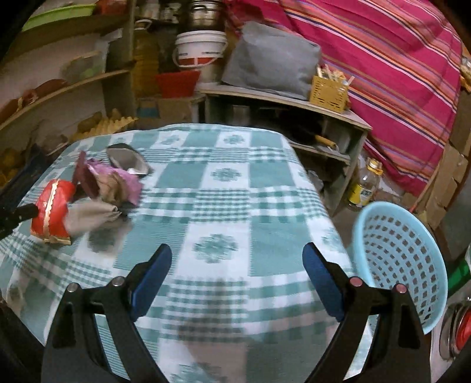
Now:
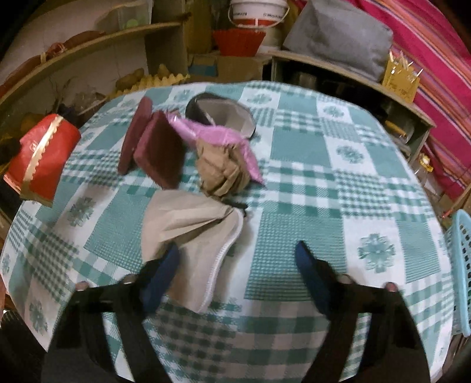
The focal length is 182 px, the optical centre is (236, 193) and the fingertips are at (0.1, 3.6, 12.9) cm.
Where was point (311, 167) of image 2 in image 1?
[180, 190]
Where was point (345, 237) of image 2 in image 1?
[185, 236]
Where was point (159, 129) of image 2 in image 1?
[85, 173]
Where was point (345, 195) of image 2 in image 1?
[200, 207]
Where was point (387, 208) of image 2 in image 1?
[244, 214]
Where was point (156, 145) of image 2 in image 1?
[82, 184]
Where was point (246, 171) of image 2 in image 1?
[123, 197]
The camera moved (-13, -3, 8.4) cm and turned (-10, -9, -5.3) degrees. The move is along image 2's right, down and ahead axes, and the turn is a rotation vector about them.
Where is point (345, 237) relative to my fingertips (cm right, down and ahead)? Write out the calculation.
In image 1: (185, 236)
Lens distortion: too large to triangulate
Depth by eye ≈ 14.1 cm
Right of the camera ≈ 10.0 cm
Down from the camera ≈ 4.1 cm
From the fingertips = (right, down, depth) − fingertips = (10.0, 4.1, 14.1) − (0.1, 3.6, 12.9) = (9.9, 0.5, 1.2) cm
Between the fingers? no
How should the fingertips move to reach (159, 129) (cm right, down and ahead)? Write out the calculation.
In image 1: (85, 173)
Lens distortion: too large to triangulate
Depth by eye ≈ 16.0 cm
Right of the camera ≈ -7.6 cm
Down from the camera ≈ -6.3 cm
From the fingertips = (right, down, depth) − fingertips = (-7.6, -6.3, 16.0) − (0.1, 3.6, 12.9) = (-7.7, -9.9, 3.1) cm
Between the fingers? no
